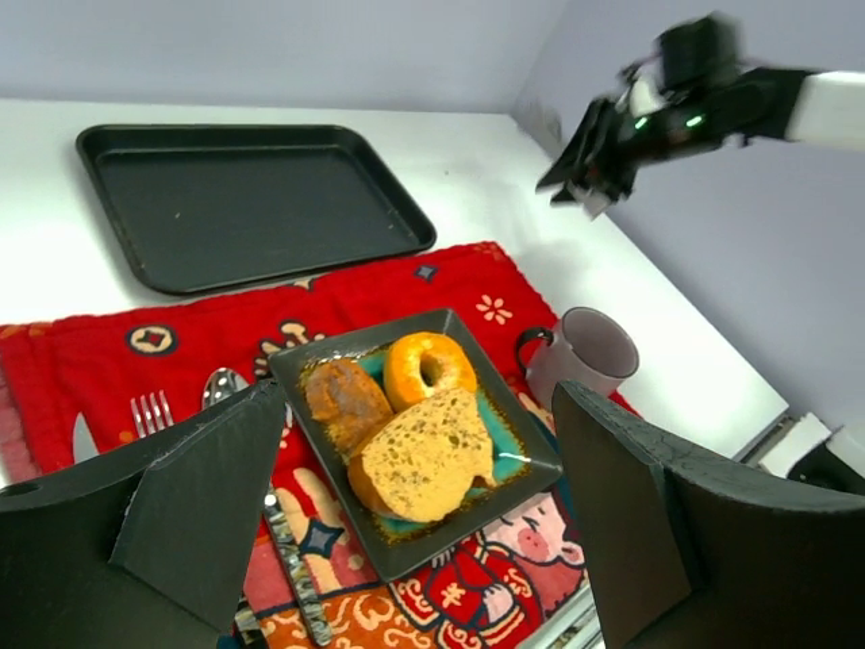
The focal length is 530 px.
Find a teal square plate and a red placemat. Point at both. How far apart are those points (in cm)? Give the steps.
Teal square plate: at (398, 546), depth ≈ 38.7 cm
Red placemat: at (491, 591), depth ≈ 40.5 cm
Gap across the image ≈ 8.2 cm
Depth gap = 40.5 − 38.7 = 1.8 cm
Straight-line distance = √(gap across the image² + depth gap²) = √(8.2² + 1.8²) = 8.4 cm
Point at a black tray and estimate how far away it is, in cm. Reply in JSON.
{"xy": [211, 206], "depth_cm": 56.1}
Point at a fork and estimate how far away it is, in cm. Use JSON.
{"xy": [152, 418], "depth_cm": 38.1}
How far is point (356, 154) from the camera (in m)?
0.719
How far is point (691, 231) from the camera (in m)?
0.823
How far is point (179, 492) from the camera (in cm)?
8.8
